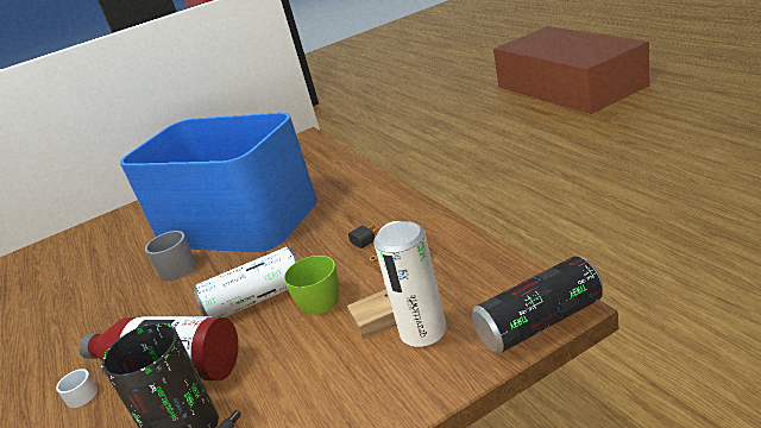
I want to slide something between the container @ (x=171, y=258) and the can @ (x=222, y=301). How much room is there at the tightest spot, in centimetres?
11cm
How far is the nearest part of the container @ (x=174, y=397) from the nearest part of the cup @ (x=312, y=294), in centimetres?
15cm
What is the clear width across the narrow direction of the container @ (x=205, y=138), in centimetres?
16cm
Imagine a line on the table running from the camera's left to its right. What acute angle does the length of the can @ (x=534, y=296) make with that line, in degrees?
25 deg
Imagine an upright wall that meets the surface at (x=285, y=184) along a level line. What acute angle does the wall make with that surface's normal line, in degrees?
90 deg
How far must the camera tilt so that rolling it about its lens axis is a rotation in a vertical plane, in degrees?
29 deg
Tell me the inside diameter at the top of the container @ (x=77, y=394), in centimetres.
3cm
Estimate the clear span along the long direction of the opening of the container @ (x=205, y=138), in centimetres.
24cm
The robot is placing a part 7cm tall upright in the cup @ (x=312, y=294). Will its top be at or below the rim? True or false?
False
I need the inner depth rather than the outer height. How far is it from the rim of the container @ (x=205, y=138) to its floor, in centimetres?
15cm
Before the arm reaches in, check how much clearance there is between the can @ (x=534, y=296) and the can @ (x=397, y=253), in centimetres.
3cm
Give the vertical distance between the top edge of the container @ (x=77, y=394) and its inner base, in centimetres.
2cm
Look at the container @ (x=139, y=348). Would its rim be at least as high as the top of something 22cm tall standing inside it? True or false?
False
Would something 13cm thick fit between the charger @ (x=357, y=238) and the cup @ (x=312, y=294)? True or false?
False
